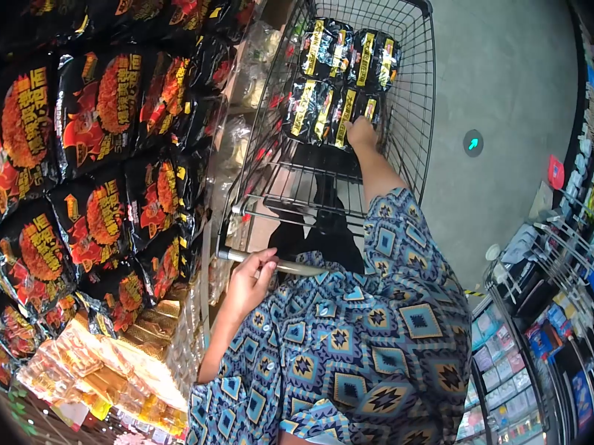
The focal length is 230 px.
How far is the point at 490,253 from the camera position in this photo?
1334 mm

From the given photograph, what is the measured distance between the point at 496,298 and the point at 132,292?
240.4 centimetres

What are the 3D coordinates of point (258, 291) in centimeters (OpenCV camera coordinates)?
(-7.1, 12.7, 40.3)

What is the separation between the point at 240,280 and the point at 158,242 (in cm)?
22.7

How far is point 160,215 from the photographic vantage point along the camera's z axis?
1.351 feet

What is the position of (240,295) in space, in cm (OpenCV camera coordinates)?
(-10.3, 13.3, 39.3)

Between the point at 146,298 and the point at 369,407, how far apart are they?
0.56 m

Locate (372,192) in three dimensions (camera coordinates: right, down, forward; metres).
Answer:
(0.151, -0.061, 0.438)

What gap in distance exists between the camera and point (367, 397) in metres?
0.14

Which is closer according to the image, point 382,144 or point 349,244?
point 349,244

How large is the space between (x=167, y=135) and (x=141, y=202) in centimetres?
14.3

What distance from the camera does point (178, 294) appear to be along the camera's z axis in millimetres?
582

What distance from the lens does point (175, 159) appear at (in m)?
0.43

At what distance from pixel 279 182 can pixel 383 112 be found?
0.74 meters

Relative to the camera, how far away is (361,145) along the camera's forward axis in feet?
1.67

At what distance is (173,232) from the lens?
1.629 ft

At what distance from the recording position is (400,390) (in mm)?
141

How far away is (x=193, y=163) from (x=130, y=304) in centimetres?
35.9

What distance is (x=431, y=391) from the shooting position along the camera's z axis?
0.13m
